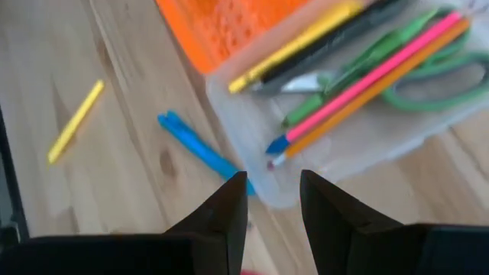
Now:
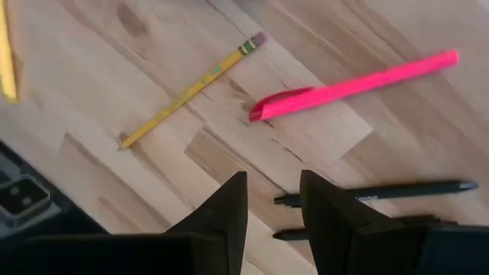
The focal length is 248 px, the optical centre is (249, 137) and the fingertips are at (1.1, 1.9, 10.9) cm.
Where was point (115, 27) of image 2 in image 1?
[154, 162]
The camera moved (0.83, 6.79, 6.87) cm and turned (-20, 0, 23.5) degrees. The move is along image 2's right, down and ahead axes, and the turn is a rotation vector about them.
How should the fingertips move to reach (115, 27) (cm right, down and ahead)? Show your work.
Same point in image 1: (154, 162)
Lens distortion: small
With the camera's turn undone = (154, 162) rotated by (20, 0, -23.5) degrees = (154, 113)
Parallax in y = 113 − 27 = 86 px
Pixels from centre = 113 − 137 = -24 px
Depth = (focal length × move down − pixels from centre × move ahead) / parallax = (248 × 6.79 − (-24) × 6.87) / 86 = (1683.92 − (-164.88)) / 86 = 1848.8 / 86 = 21.5 cm
Right of the camera ≈ -11.8 cm
Down from the camera ≈ -9.6 cm
From the fingertips = (right, down, depth) − fingertips = (-11.8, -9.6, 21.5) − (1.1, 1.9, 10.9) = (-12.9, -11.5, 10.6) cm
Between the fingers? no
